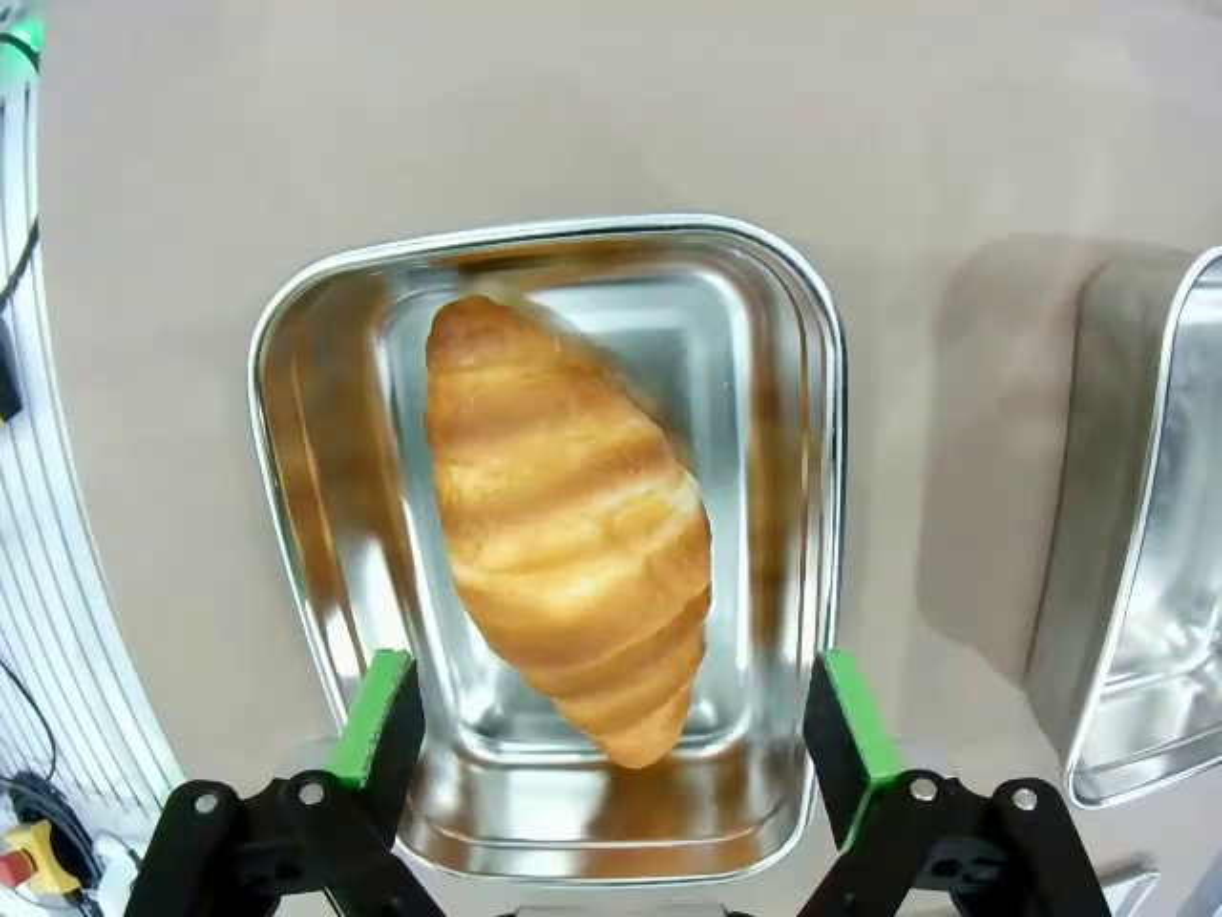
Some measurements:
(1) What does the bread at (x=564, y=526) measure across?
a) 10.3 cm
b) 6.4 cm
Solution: b
